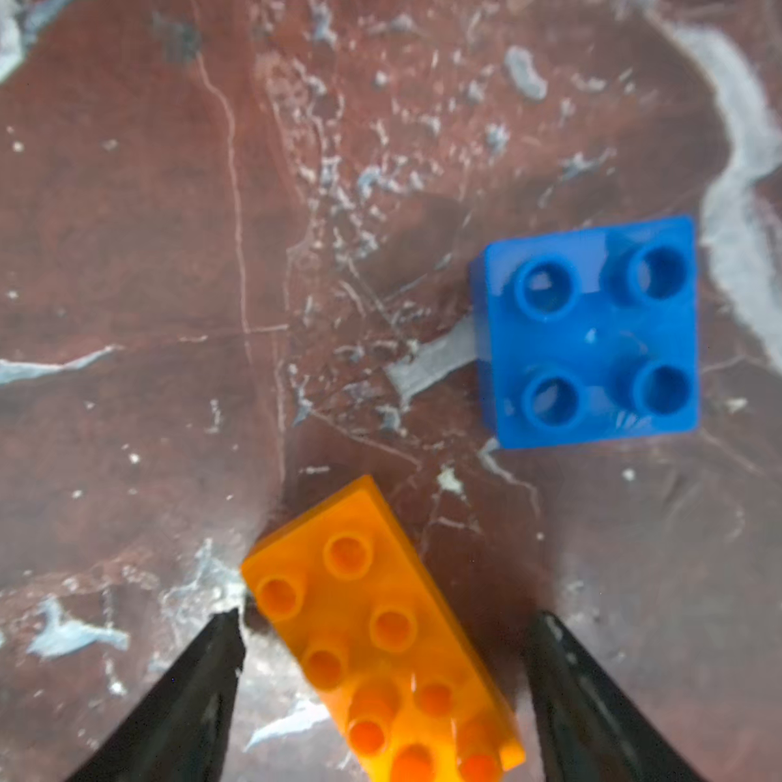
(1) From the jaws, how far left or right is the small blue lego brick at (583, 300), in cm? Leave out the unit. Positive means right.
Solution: 3.5
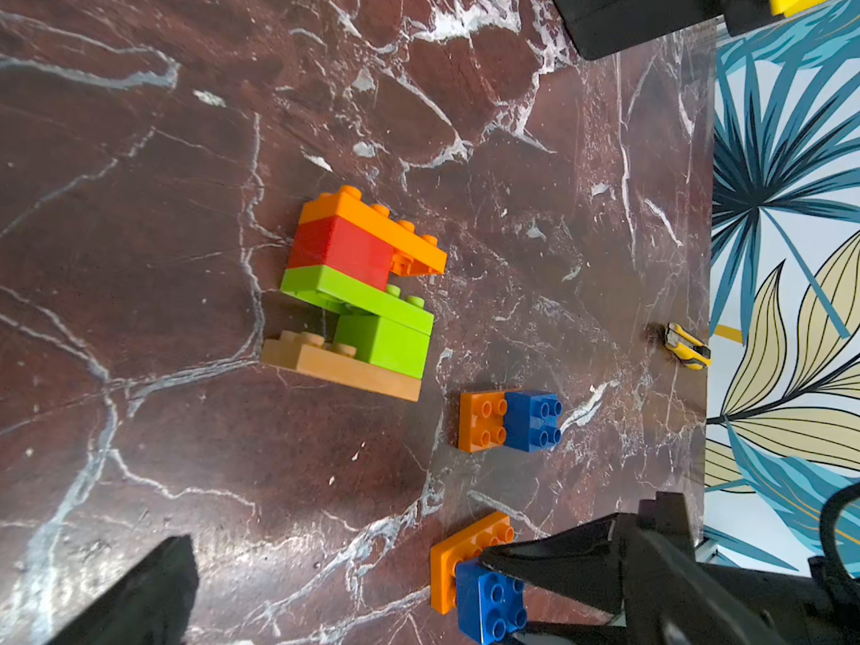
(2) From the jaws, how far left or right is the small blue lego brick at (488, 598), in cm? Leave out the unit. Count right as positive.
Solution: 4.1
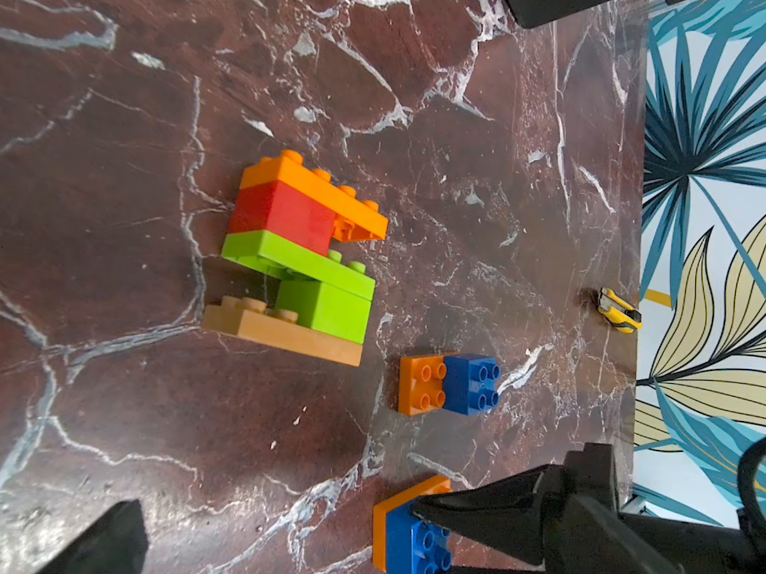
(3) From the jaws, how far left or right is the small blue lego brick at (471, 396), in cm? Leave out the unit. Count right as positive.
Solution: 7.4
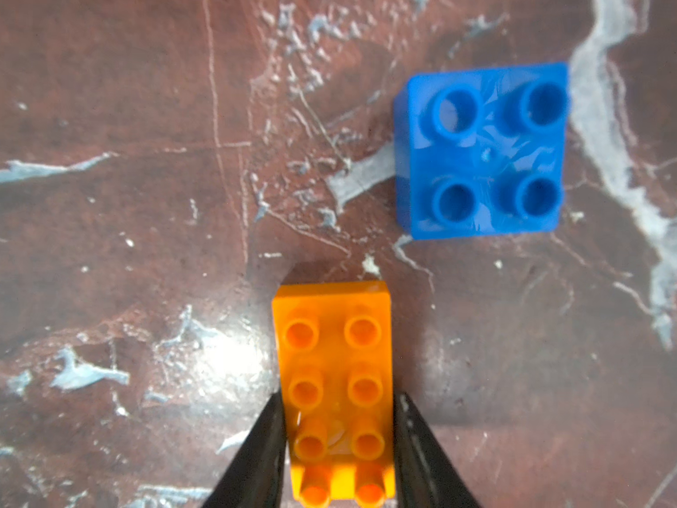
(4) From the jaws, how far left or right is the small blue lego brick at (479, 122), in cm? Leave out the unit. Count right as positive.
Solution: 3.3
